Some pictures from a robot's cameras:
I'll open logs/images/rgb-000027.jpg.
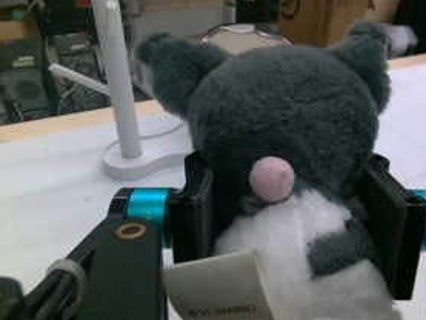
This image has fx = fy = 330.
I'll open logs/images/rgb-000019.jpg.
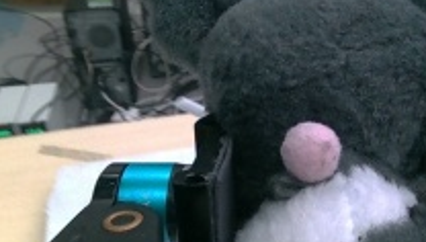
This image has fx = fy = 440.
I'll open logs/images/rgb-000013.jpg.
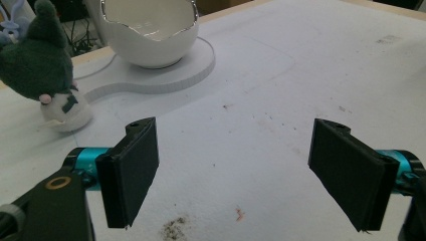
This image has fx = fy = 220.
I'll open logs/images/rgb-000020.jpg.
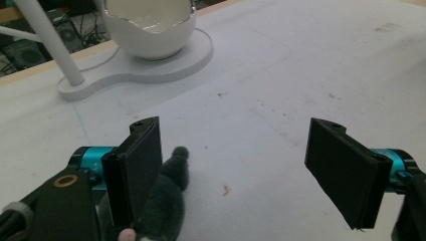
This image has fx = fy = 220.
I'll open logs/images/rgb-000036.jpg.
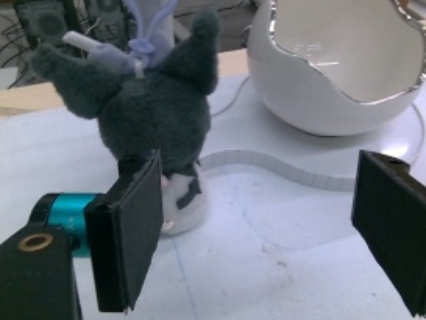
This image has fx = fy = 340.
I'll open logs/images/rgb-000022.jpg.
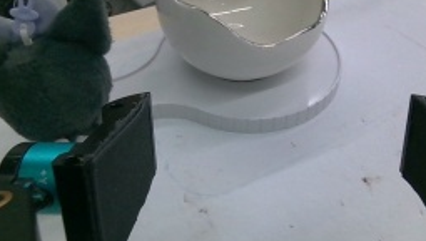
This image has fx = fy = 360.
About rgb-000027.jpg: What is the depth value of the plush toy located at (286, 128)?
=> 7.9 cm
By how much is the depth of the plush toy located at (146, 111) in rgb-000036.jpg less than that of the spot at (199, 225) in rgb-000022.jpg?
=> 5.9 cm
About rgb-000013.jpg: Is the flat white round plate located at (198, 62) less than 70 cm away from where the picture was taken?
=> yes
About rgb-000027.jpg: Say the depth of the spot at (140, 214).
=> 8.3 cm
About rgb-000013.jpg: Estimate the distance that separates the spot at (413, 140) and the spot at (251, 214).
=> 19.6 cm
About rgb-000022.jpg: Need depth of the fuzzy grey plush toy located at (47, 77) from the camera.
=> 18.9 cm
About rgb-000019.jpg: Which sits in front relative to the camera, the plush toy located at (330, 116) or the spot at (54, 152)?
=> the plush toy located at (330, 116)
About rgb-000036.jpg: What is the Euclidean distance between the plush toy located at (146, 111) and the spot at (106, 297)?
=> 10.9 cm
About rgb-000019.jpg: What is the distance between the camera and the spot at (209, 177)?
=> 7.7 cm
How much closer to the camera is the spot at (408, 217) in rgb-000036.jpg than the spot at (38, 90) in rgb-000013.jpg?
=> 13.6 cm
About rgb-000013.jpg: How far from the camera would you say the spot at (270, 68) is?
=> 34.1 cm
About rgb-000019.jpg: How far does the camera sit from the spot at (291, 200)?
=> 7.9 cm
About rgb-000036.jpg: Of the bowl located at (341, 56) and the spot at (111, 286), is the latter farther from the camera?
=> no
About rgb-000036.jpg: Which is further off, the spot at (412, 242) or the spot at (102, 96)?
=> the spot at (102, 96)
